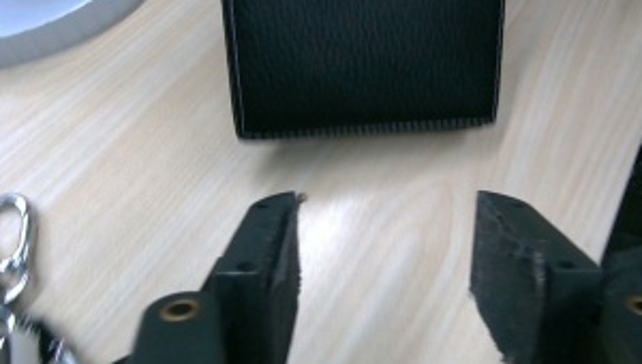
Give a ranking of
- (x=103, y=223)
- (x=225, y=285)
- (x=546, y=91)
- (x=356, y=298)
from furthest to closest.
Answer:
(x=546, y=91)
(x=103, y=223)
(x=356, y=298)
(x=225, y=285)

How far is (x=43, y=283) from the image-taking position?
168 mm

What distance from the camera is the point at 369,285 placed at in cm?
16.1

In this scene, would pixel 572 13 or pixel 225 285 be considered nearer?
pixel 225 285

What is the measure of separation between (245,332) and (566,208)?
146 mm

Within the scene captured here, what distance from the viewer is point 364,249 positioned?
0.553 feet

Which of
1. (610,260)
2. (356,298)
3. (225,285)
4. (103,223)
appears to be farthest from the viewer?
(610,260)

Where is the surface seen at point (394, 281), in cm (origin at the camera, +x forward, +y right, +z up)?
(16.2, 2.6, -3.5)

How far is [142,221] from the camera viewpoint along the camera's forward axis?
0.588ft

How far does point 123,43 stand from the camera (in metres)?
0.230

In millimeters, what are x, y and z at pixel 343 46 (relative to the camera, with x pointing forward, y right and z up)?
(172, 9, 50)

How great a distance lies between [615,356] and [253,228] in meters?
0.061

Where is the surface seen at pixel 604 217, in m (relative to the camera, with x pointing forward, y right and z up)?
(0.170, 0.109, -0.014)

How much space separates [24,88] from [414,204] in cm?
18.1

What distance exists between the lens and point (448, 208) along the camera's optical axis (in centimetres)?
17.5

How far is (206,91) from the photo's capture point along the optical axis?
212 millimetres

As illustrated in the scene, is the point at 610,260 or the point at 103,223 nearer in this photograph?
the point at 103,223

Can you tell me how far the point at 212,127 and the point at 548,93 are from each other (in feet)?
0.488

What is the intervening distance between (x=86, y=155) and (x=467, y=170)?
15.6 centimetres

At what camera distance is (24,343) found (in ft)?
0.460

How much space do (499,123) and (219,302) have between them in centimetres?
16.1

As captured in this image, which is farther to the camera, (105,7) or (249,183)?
(105,7)

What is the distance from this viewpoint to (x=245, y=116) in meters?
0.178
